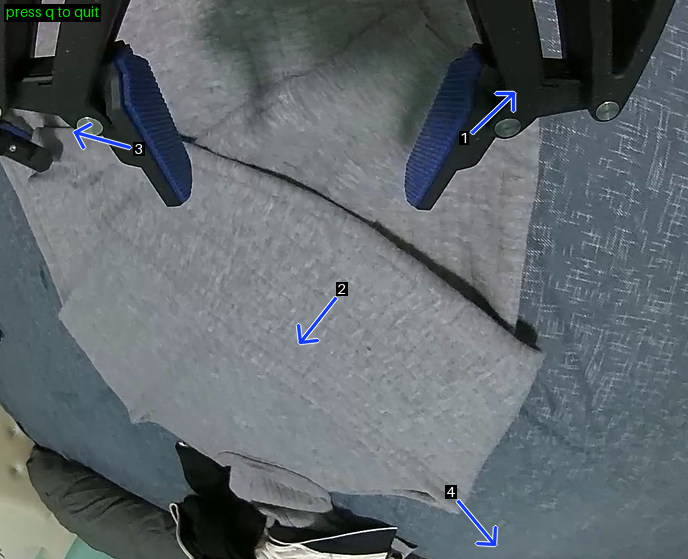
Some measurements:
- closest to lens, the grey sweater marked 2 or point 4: the grey sweater marked 2
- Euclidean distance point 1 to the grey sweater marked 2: 25 centimeters
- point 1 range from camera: 7 centimeters
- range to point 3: 23 centimeters
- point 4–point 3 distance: 72 centimeters
